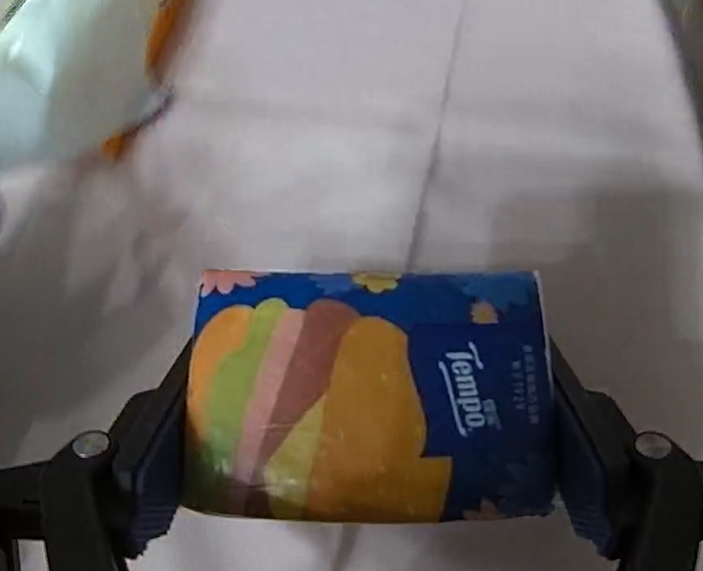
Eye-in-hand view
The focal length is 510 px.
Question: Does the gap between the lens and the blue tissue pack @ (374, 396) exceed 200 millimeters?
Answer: Nope.

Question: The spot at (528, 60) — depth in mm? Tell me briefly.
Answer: Looks like 172 millimeters.

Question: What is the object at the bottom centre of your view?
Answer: It is a Tempo tissue pack with a colourful cartoon burger printed on it.

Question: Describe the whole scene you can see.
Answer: My black gripper fingers are on either side of a blue Tempo pack decorated with flowers and a burger picture. Behind it is a pale, creased surface with soft shadows across it. A blurry whitish object with orange at its edge is partly visible in the upper left corner.

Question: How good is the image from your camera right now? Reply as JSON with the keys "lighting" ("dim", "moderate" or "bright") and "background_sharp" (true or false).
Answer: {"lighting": "moderate", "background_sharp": false}

